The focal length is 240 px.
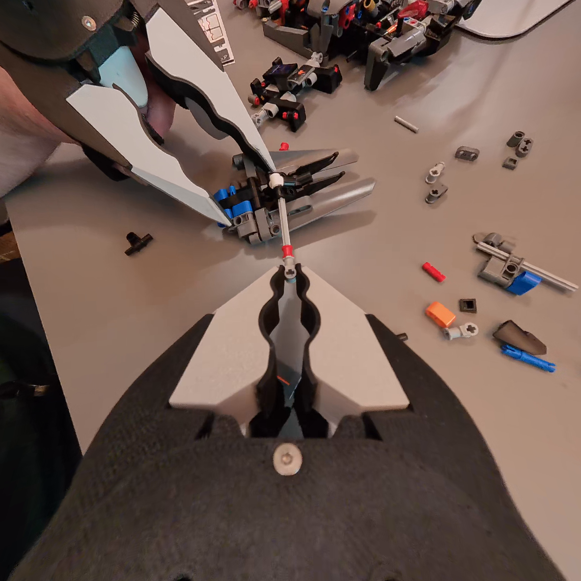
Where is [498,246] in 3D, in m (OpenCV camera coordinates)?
(0.135, -0.028, 0.158)

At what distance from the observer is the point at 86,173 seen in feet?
0.790

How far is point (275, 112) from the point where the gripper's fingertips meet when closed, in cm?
16.3

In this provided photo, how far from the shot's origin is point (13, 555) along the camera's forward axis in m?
0.152

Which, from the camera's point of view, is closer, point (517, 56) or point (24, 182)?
point (517, 56)

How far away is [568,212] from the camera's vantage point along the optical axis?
0.164 meters

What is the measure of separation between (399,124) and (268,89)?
127 mm

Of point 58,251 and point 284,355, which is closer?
point 284,355

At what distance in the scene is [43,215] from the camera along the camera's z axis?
0.748ft

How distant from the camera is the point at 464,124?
20.1 cm

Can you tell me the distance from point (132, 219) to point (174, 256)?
0.060 meters

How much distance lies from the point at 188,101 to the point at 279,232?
0.366 feet

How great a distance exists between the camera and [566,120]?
18.9cm

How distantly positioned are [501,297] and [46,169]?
16.28 inches

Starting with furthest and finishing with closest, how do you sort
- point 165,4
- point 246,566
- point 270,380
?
point 165,4 → point 270,380 → point 246,566

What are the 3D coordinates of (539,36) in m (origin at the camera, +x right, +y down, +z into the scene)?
(0.228, -0.232, 0.223)

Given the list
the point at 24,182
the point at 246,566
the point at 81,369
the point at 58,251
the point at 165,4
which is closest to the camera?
the point at 246,566

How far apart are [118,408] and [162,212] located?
19.1cm

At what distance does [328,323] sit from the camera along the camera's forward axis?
9.1 centimetres

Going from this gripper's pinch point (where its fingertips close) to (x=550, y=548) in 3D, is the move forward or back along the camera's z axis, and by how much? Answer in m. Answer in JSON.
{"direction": "back", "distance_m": 0.041}

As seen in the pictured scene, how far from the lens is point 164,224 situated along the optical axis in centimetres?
20.6

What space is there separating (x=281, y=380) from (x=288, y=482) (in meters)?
0.104

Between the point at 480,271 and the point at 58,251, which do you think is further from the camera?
the point at 58,251

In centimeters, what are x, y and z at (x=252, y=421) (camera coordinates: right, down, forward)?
(-2.3, 7.8, 14.5)

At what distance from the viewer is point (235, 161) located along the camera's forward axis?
0.186 m

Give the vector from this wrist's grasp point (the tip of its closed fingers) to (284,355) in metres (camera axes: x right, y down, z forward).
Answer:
(-0.004, 0.057, 0.004)

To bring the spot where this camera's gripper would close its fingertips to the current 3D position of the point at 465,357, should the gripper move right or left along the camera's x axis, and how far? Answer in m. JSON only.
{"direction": "right", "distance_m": 0.102}
